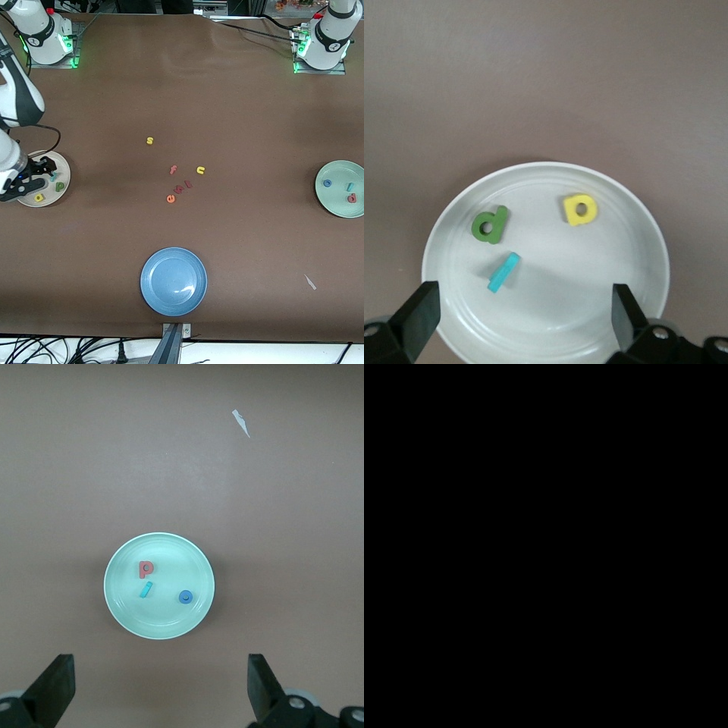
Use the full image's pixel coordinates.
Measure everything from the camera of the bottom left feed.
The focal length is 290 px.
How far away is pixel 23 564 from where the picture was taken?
538 millimetres

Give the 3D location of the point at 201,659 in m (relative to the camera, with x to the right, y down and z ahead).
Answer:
(0.039, 0.222, 0.572)

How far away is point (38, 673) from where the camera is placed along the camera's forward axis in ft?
1.856

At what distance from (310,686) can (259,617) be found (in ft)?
0.604

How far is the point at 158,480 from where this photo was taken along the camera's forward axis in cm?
52.7

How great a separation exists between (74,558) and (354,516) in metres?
0.525

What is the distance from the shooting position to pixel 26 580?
54.1cm

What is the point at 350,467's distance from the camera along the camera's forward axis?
0.535m

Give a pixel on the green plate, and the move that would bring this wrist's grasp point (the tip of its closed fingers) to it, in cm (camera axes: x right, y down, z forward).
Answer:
(163, 618), offset (-2.4, 7.2, 38.9)

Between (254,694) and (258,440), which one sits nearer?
(254,694)

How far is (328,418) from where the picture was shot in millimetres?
523

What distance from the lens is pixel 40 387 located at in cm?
50.0

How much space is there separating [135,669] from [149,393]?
511mm

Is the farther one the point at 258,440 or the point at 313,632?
the point at 313,632

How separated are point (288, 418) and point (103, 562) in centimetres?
42.2

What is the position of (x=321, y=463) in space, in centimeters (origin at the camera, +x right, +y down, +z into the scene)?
(25.2, -15.0, 53.2)

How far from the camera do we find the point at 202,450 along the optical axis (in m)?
0.523

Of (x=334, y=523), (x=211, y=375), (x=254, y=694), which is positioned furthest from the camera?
(x=334, y=523)
